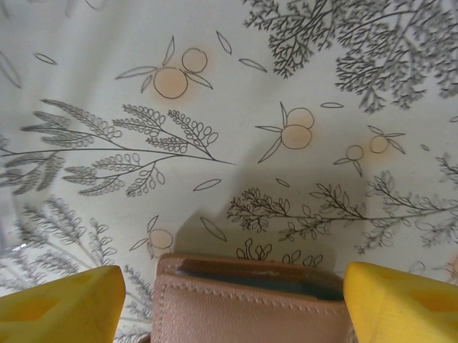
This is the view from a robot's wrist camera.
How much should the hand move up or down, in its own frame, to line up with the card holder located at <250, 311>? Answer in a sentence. Move 0.014 meters down.
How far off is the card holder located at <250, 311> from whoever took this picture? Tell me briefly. Around 0.097 meters.
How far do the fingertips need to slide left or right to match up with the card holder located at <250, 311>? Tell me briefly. For the card holder located at <250, 311>: 0.006 meters right.
